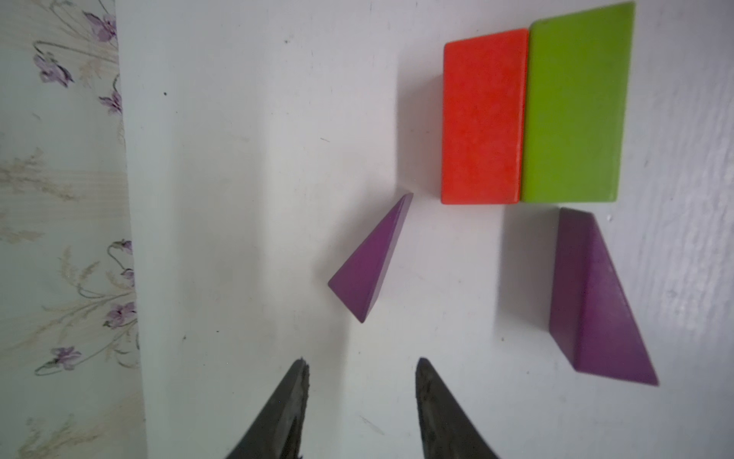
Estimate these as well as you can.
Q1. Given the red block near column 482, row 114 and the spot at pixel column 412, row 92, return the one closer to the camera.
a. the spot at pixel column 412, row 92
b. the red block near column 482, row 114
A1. b

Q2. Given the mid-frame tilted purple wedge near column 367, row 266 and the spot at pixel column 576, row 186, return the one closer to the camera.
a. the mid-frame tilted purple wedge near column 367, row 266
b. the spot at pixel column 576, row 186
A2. b

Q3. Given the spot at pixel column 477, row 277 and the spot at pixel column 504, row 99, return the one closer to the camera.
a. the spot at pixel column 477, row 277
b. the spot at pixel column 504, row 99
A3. b

